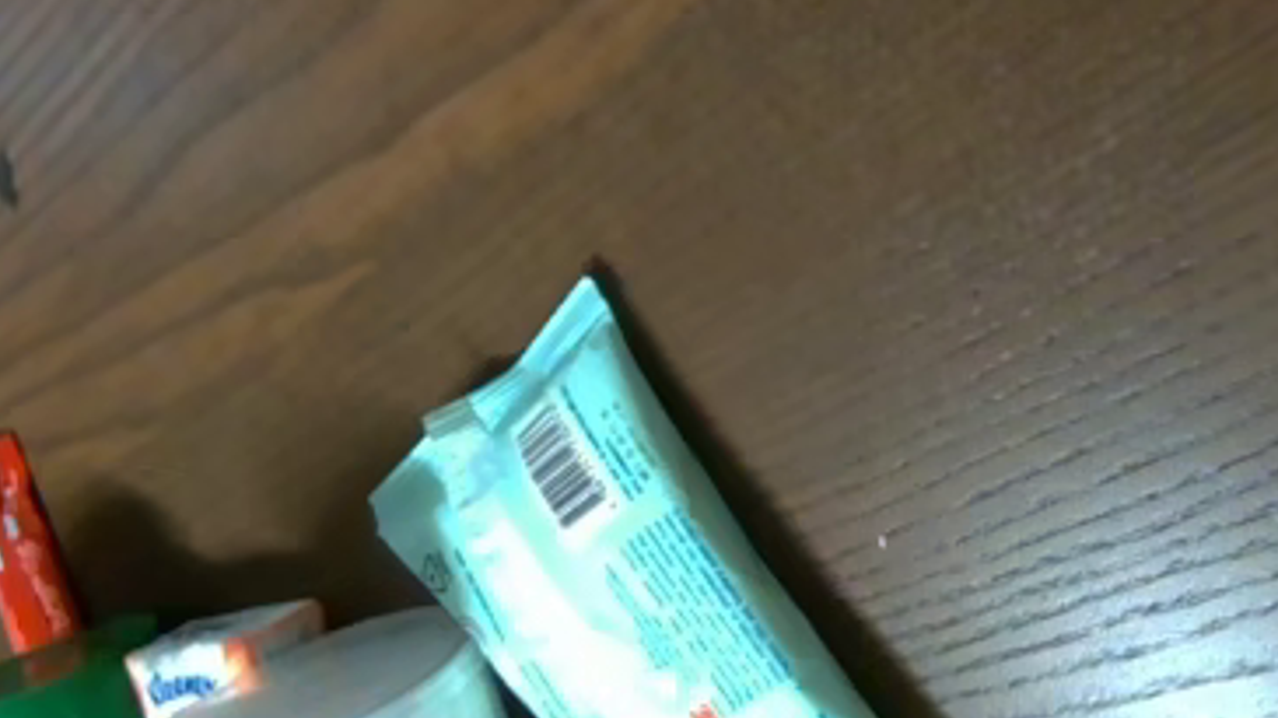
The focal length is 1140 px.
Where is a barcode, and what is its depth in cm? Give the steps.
Location: (572, 488)
Opposite edges: (530, 420), (585, 513)
Span in pixels = sqrt((585 - 530)^2 + (513 - 420)^2) = 108 px
Physical span: about 2.3 cm
Distance = focal length * physical span / span in pixels = 1140 * 2.3 / 108 = 24.3 cm
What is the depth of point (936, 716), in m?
0.23
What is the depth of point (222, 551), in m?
0.32
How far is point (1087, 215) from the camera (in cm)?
19.0
